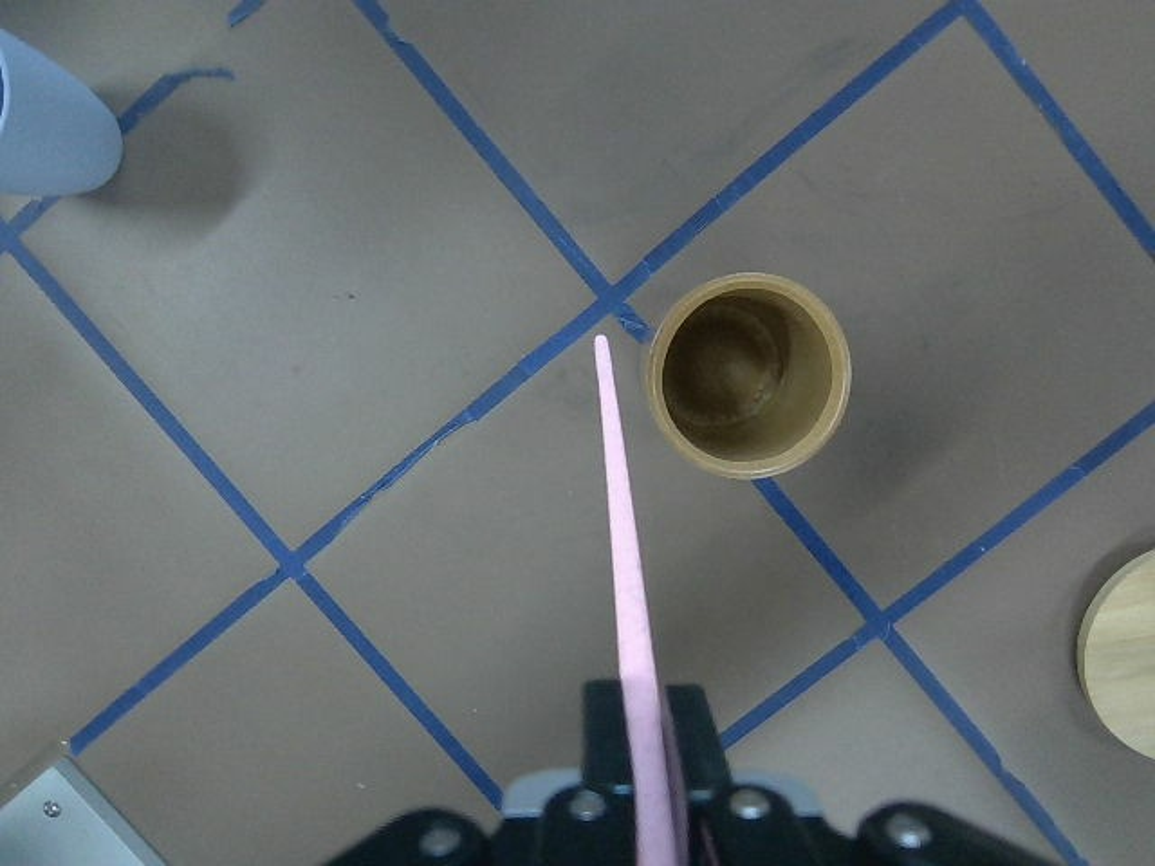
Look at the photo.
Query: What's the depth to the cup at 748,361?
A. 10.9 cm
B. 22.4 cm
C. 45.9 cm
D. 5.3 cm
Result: C
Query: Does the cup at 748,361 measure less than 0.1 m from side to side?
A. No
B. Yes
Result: B
